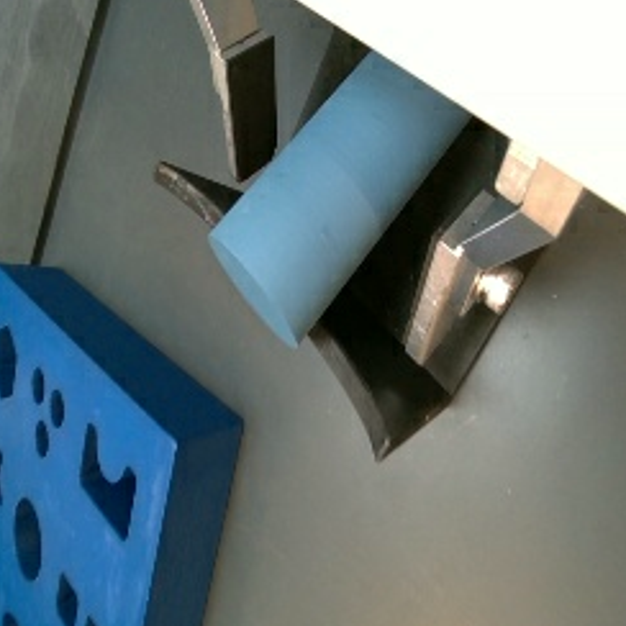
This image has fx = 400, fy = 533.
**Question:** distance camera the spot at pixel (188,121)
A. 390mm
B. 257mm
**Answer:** B

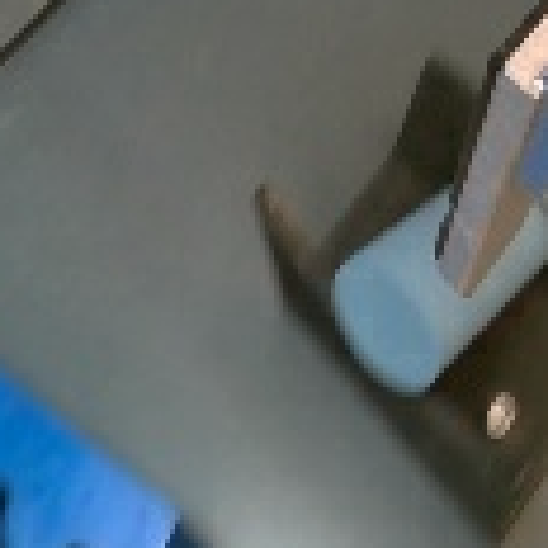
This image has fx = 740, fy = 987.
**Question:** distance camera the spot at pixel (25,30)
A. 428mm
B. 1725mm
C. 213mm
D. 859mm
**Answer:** A

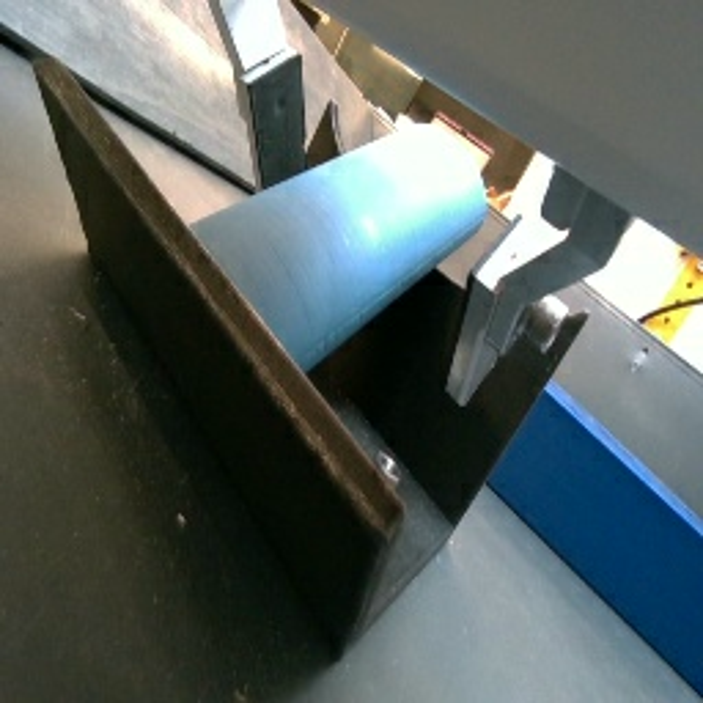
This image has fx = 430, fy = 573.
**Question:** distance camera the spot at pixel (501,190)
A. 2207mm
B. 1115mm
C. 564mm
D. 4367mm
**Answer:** A

